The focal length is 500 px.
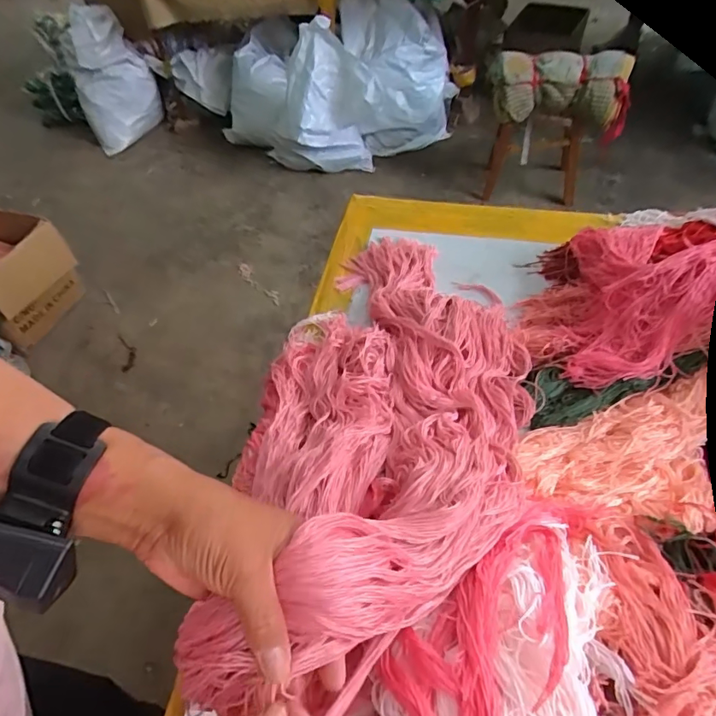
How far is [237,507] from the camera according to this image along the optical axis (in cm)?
28.7

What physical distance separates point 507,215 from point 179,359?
1.10 meters

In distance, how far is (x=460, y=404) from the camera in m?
0.48

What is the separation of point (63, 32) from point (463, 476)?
2650mm

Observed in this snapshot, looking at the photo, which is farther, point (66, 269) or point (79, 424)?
point (66, 269)

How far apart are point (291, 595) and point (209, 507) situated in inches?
2.65

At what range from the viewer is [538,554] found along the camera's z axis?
0.36m

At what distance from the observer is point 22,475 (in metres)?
0.26

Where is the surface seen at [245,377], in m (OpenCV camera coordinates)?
(-0.326, 0.056, 1.435)

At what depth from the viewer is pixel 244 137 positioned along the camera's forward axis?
2.15m

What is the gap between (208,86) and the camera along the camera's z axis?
212.6 centimetres

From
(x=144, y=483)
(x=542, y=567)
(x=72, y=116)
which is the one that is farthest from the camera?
(x=72, y=116)

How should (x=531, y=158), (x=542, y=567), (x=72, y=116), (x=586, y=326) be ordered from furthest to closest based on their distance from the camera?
1. (x=72, y=116)
2. (x=531, y=158)
3. (x=586, y=326)
4. (x=542, y=567)

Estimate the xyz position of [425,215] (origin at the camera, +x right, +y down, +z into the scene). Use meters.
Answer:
(0.100, -0.212, 0.738)

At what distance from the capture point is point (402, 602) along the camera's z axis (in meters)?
0.30

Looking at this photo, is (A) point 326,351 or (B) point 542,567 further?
(A) point 326,351

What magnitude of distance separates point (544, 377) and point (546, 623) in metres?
0.27

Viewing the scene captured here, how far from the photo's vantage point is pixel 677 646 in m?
0.31

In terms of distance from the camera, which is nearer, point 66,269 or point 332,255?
point 332,255

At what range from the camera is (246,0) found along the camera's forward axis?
5.968 ft

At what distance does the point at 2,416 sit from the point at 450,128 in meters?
2.48

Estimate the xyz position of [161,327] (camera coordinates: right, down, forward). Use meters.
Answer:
(-0.633, -0.098, 1.593)

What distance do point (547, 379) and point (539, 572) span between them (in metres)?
0.23
